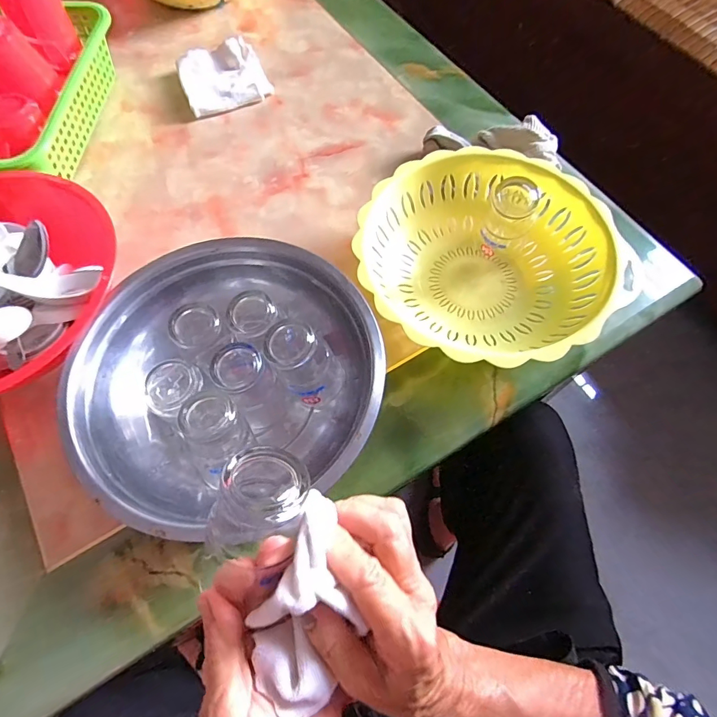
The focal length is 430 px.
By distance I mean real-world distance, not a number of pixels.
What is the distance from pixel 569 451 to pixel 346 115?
510 mm

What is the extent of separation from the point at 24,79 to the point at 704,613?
4.169ft

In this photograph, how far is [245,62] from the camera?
0.606 metres

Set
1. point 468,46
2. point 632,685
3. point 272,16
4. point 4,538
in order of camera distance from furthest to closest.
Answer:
1. point 468,46
2. point 272,16
3. point 4,538
4. point 632,685

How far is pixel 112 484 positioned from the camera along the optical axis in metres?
0.331

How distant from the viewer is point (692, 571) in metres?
0.766

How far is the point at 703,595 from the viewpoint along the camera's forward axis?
753mm

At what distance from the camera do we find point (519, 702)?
0.844 ft

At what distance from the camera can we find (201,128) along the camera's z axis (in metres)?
0.570

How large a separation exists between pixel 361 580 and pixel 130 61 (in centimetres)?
77.1

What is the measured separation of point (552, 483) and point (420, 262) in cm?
28.6

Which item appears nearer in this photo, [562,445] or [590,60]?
[562,445]

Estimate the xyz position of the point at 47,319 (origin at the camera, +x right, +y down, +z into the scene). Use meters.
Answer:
(-0.289, -0.036, 0.400)

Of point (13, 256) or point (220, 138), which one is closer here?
point (13, 256)

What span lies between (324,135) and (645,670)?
0.990 metres

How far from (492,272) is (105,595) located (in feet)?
1.535

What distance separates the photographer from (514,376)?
415 millimetres

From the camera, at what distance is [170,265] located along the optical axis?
1.333 feet

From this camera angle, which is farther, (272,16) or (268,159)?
(272,16)

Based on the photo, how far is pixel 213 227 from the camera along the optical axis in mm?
507

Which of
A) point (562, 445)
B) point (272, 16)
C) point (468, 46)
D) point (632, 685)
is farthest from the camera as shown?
point (468, 46)

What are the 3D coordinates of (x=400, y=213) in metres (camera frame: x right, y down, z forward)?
(0.045, -0.156, 0.465)

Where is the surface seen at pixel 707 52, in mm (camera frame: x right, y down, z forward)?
(566, -497, 698)
